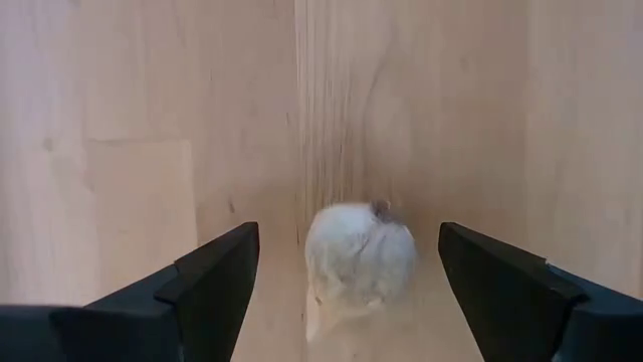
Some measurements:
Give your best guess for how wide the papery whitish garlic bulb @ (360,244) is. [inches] Around 1.3 in
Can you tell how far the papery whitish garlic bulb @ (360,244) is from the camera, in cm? Around 10.0 cm
